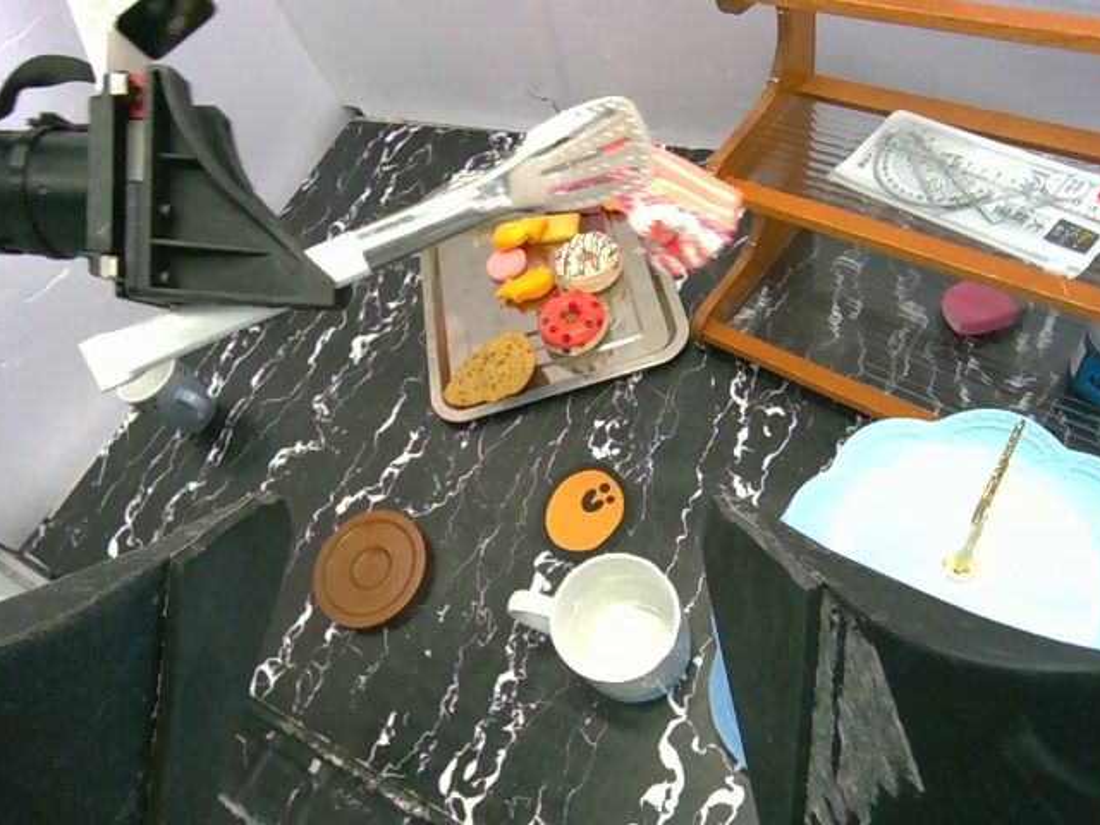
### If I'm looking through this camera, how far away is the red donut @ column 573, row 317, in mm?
Its depth is about 723 mm.

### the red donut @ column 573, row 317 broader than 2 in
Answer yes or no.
Yes

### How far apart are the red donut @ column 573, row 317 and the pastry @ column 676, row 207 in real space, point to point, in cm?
I get 37.1 cm.

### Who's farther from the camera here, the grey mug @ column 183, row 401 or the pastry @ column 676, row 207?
The grey mug is further.

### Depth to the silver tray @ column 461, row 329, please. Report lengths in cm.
Close to 79.0 cm.

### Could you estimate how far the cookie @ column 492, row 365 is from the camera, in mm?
Depth: 721 mm.

